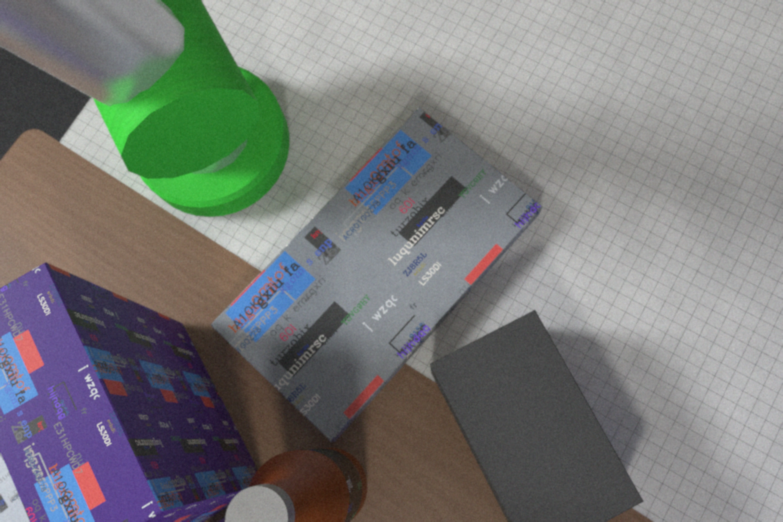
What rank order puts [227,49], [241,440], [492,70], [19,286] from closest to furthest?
[19,286]
[227,49]
[241,440]
[492,70]

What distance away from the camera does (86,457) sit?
36.6 centimetres

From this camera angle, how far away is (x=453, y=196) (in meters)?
0.589

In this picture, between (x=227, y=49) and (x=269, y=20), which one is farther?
(x=269, y=20)

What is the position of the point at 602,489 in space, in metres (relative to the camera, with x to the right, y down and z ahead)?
(0.141, 0.153, 0.479)

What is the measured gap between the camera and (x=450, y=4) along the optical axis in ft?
2.162

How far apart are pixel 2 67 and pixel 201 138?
1.201 m

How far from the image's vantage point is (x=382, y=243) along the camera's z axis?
58.3 centimetres

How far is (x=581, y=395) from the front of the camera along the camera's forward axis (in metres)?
0.494

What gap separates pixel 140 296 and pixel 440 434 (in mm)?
277

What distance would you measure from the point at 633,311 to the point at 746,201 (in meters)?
0.136

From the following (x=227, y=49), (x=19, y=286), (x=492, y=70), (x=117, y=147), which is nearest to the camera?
(x=19, y=286)

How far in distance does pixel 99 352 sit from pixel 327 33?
38.6 centimetres

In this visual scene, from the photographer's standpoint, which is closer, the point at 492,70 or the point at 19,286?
the point at 19,286

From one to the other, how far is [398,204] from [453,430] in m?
0.187

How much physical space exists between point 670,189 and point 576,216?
0.082 m

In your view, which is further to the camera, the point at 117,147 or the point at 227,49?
the point at 227,49

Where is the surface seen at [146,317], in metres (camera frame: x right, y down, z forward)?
(-0.175, 0.041, 0.513)

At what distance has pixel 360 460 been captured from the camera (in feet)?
1.859

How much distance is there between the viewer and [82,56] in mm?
402

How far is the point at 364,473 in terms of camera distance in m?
0.557

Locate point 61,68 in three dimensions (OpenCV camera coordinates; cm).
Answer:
(-18.8, -10.9, 40.9)

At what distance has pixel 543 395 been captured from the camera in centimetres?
49.6
